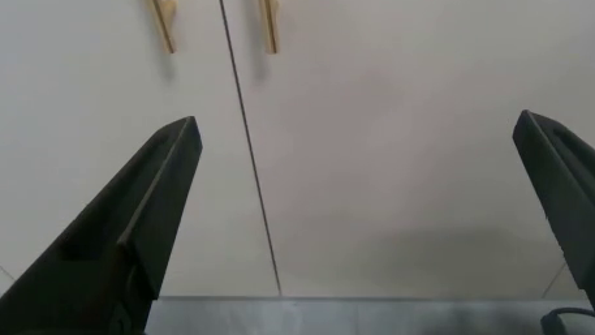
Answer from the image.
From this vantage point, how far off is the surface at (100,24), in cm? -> 33
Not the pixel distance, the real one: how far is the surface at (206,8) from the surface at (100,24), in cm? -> 8
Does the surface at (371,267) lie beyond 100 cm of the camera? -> no
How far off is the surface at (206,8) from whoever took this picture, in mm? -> 313
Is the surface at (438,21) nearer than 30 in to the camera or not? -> yes
